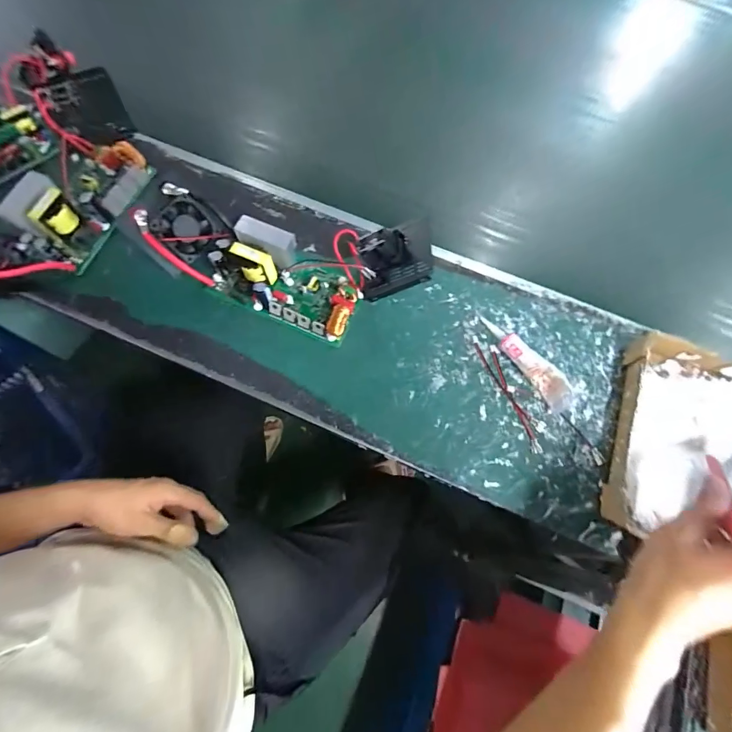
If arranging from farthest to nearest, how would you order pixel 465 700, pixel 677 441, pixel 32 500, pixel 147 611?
pixel 465 700 > pixel 677 441 > pixel 32 500 > pixel 147 611

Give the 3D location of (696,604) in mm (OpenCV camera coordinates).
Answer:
(255, 183, 296)

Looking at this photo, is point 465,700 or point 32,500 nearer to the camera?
point 32,500

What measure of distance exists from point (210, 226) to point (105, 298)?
163 mm

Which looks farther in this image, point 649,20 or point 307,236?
point 649,20

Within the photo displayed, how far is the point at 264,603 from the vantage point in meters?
0.51

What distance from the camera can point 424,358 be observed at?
0.48 meters

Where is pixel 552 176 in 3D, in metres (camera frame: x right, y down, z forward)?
(0.597, -0.606, 1.232)

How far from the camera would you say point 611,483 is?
16.86 inches

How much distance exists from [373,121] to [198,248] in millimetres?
1049

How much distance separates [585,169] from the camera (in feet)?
3.89

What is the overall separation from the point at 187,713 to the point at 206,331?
0.37 meters

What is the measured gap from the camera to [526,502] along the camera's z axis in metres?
0.42

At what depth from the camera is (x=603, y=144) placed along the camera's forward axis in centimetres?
113.3

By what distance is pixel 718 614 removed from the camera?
11.23 inches

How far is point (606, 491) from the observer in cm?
42.6

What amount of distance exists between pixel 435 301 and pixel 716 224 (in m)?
1.28

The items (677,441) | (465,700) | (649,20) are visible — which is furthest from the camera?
(649,20)

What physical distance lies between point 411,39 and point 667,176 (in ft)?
2.98

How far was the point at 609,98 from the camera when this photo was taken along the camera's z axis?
1.04 m

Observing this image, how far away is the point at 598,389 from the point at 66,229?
707 millimetres

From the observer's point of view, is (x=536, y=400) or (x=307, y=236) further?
(x=307, y=236)

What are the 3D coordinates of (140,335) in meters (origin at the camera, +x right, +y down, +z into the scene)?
(-0.279, -0.038, 0.477)
